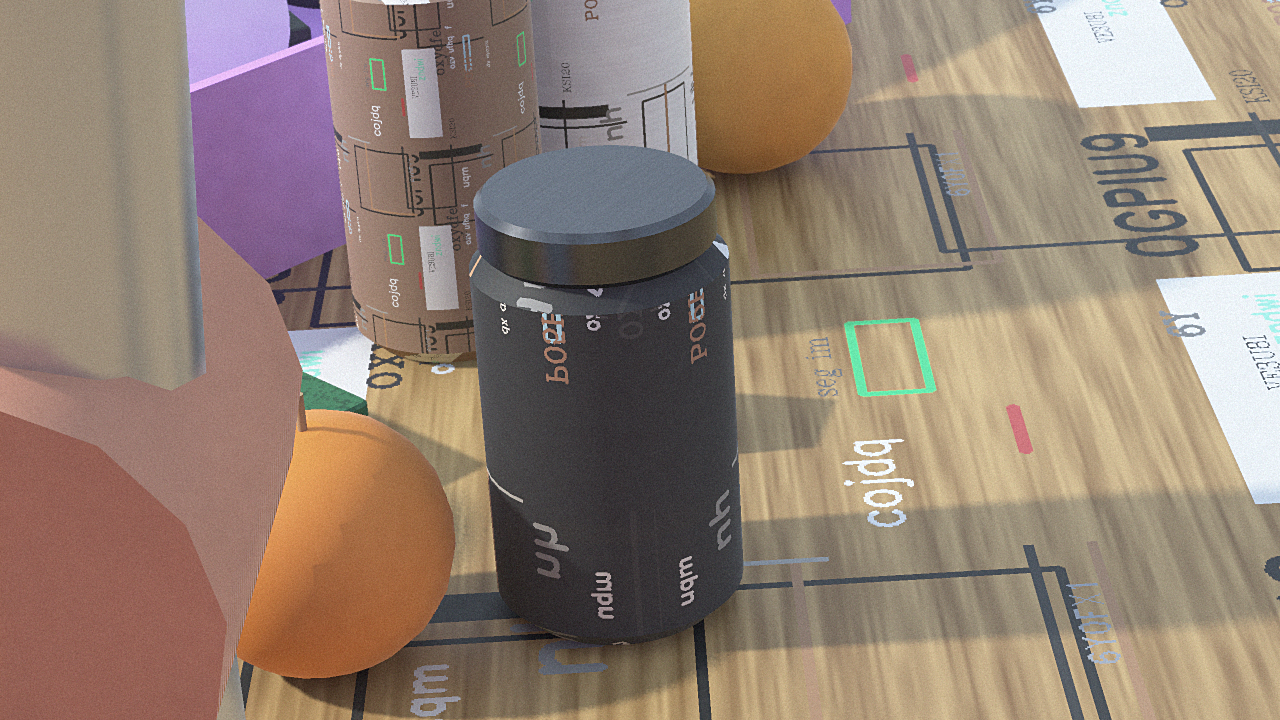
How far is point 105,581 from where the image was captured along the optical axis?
0.520 metres

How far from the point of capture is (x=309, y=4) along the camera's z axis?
121.8cm

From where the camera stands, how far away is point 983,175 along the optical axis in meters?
1.019

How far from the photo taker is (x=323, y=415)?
732 millimetres

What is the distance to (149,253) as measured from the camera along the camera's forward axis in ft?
1.729

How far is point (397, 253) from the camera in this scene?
2.904 ft

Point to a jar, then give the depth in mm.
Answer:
(607,392), 707 mm

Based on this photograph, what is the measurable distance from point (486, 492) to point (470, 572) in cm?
4.6

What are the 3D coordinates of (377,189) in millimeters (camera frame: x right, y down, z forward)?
(-82, -53, 878)

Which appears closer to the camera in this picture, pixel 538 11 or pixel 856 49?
pixel 538 11

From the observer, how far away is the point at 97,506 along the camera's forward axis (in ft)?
1.683

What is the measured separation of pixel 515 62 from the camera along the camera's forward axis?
0.870 m

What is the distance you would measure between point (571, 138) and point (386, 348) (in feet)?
0.312

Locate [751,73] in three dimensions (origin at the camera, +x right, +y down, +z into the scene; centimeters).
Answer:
(3.9, -10.0, 98.7)

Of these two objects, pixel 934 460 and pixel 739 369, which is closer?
pixel 934 460

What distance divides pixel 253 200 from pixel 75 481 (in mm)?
455

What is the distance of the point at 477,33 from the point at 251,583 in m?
0.324

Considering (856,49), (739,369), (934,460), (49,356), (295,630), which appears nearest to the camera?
(49,356)
